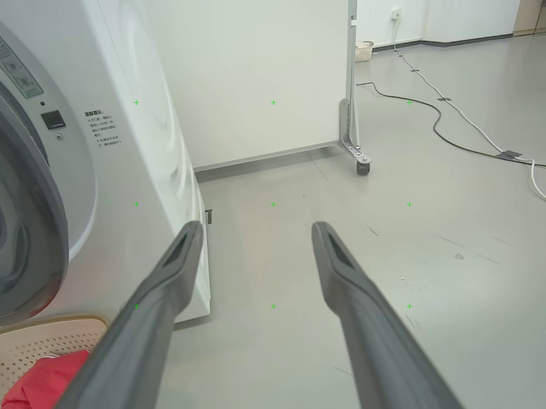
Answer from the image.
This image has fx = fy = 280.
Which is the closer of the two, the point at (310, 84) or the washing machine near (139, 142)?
the washing machine near (139, 142)
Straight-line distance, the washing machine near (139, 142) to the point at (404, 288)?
0.554 m
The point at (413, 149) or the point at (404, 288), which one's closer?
the point at (404, 288)
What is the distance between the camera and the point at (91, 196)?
0.356 m
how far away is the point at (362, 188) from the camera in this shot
0.893 m
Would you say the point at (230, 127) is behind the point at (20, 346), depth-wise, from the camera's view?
yes
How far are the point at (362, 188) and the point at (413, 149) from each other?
0.328 m
